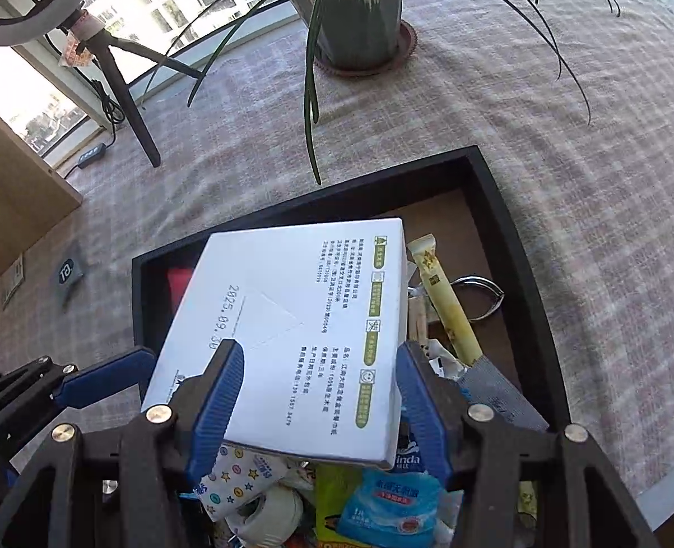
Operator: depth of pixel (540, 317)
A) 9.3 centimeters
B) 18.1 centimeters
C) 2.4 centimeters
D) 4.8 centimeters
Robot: B
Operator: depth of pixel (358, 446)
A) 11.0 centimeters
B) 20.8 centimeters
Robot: A
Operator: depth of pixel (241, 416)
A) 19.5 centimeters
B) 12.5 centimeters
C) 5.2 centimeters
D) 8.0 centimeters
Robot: B
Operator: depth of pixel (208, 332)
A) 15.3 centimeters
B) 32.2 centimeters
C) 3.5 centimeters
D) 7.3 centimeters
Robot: A
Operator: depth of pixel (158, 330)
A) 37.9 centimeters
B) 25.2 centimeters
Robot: B
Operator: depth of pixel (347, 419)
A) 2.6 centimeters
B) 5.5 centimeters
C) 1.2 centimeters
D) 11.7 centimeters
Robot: D
